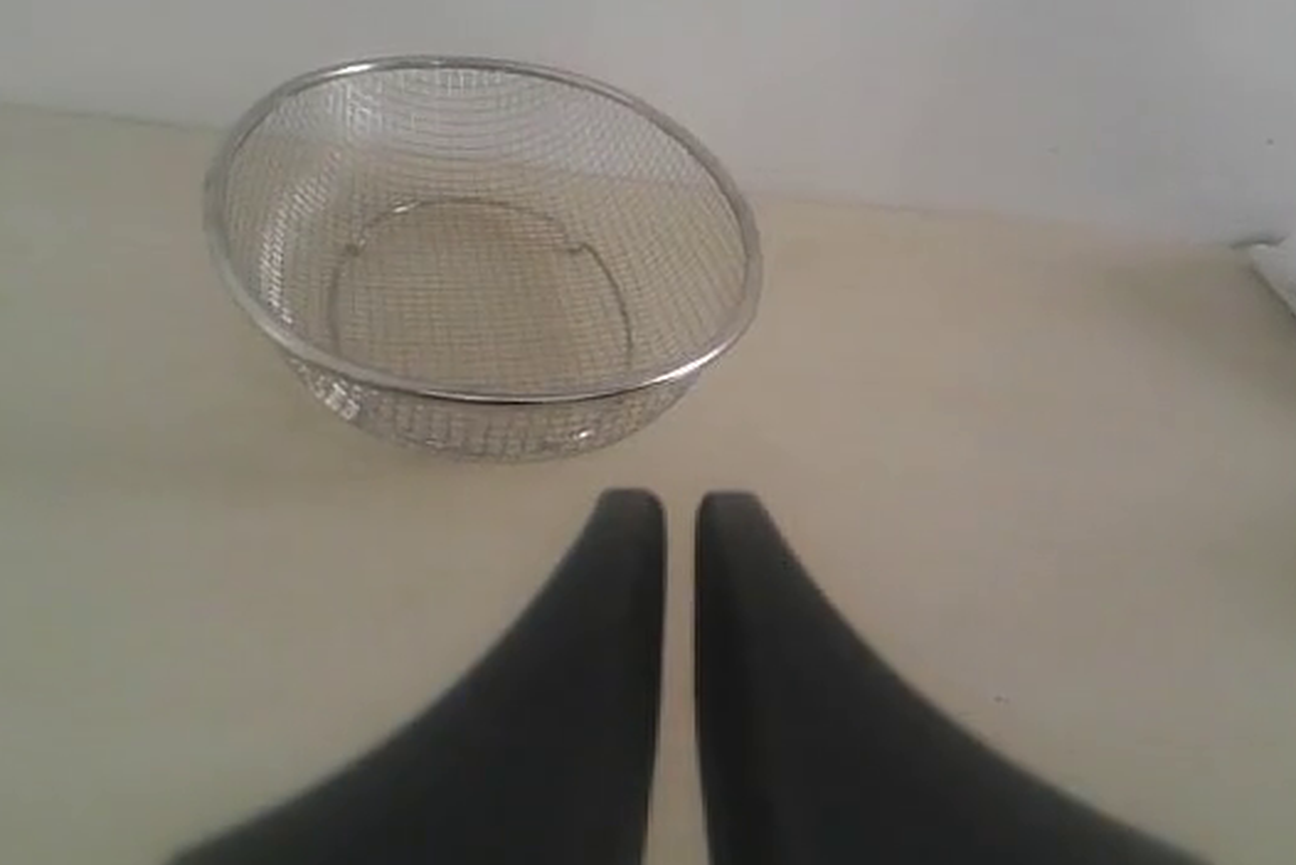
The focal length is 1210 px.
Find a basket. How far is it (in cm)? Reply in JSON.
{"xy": [496, 259], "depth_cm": 57.9}
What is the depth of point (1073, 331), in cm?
59.8
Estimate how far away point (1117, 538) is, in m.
0.457
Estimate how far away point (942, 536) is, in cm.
44.4
